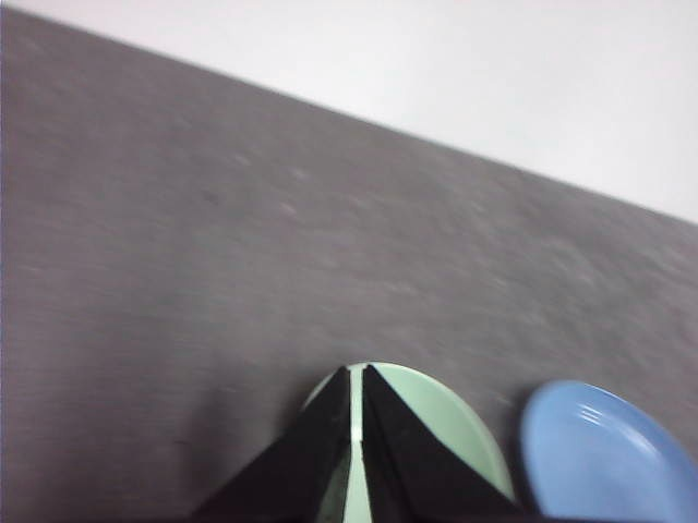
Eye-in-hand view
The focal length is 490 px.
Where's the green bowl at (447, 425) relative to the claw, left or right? Right
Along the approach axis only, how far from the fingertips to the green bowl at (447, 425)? 17.6 centimeters
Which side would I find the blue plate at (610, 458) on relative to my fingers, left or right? Right
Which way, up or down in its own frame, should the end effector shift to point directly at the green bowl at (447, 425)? Down
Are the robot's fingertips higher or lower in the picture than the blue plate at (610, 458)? Higher
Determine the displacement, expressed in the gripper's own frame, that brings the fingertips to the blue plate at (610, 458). 22.1 centimeters to the right, then 24.3 centimeters down, then 24.4 centimeters forward
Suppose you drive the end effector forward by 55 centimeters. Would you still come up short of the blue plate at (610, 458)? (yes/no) No
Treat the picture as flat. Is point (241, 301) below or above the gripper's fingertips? Above
